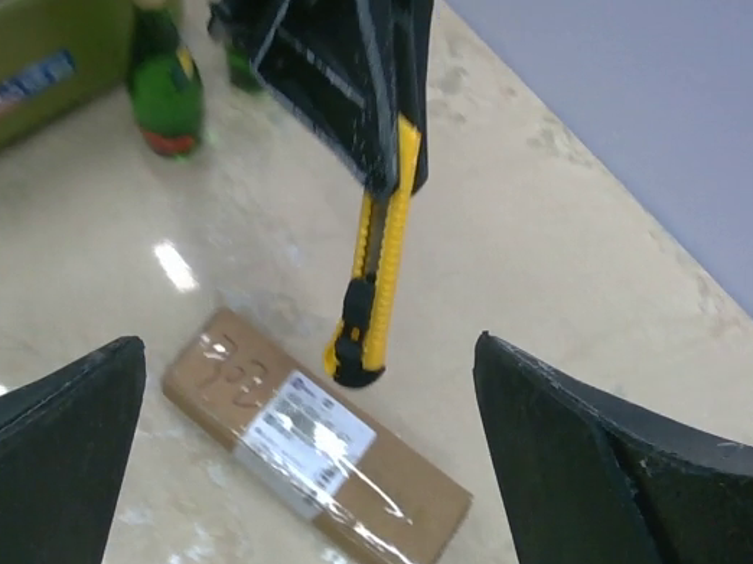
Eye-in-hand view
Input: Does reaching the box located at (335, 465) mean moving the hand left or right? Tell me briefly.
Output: right
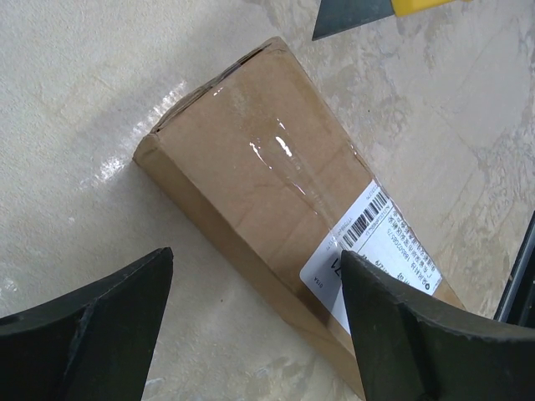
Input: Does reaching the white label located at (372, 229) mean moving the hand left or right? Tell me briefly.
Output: right
